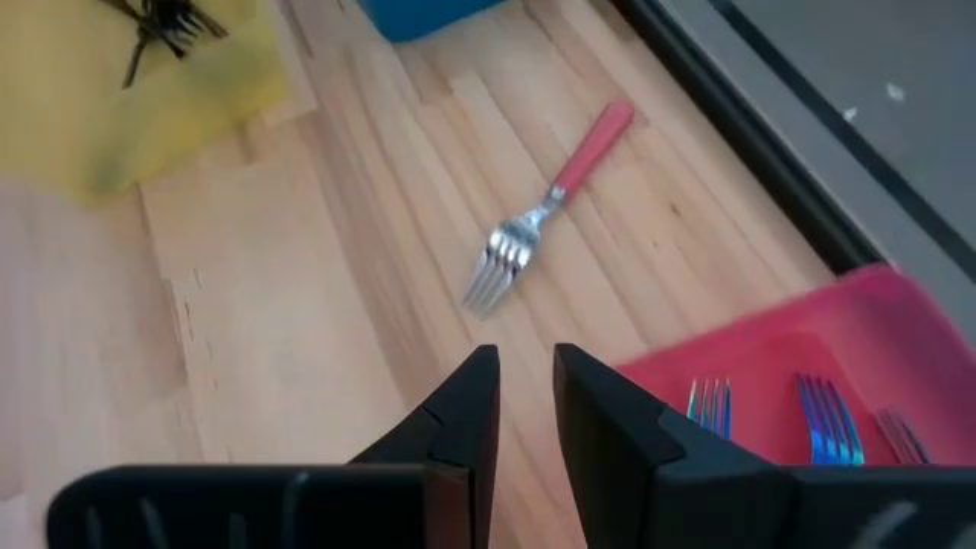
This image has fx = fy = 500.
Is the gripper pointing at the red-handled fork at (513, 241) tightly enough, meaning within 0.05 meters?
Yep
From the wrist cam's point of view, where is the shiny blue fork at (834, 441) relative to the gripper's aim, horizontally and vertically?
Right by 0.172 meters and down by 0.115 meters
Distance the end effector must still advance to come level with the red tray at (862, 334)?
0.150 meters
How far is the red-handled fork at (513, 241) beyond where the jaws currently end, along the gripper axis?
0.190 meters
The red tray at (862, 334), left of the hand or right of it?
Right
